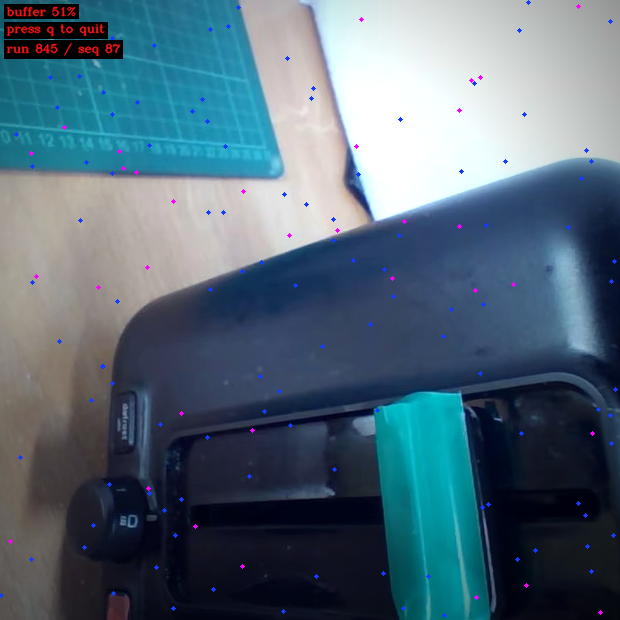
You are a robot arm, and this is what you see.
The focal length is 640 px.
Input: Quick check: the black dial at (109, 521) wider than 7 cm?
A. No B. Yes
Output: A. No
